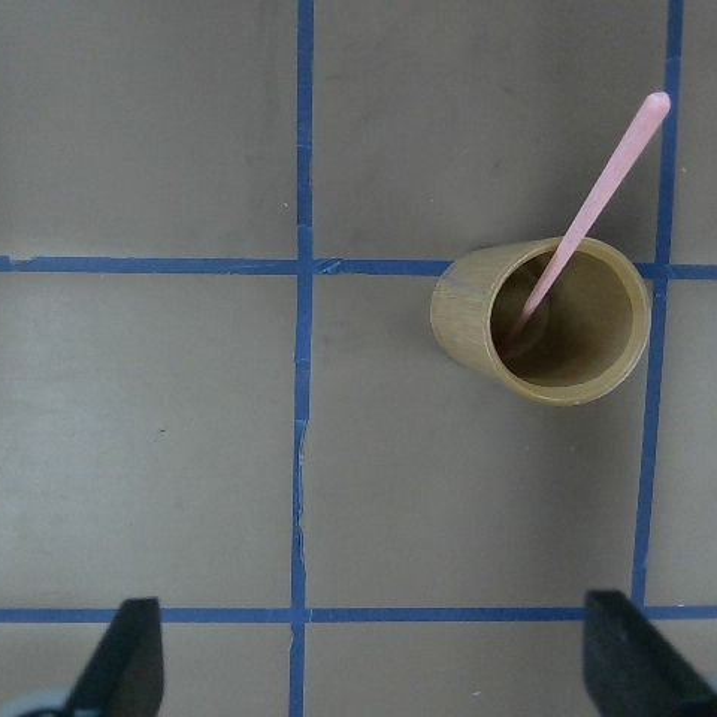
**Question:** Would at least one of these be false in the camera view: 'the tan bamboo cylinder at <545, 320> is left of the gripper', 'the gripper is right of the tan bamboo cylinder at <545, 320>'?
**Answer:** Yes

**Question:** Were the photo printed and hung upside down on a wall, which of the pale-pink chopstick at <590, 209> or the tan bamboo cylinder at <545, 320> would be seen nearer the ceiling?
**Answer:** The tan bamboo cylinder

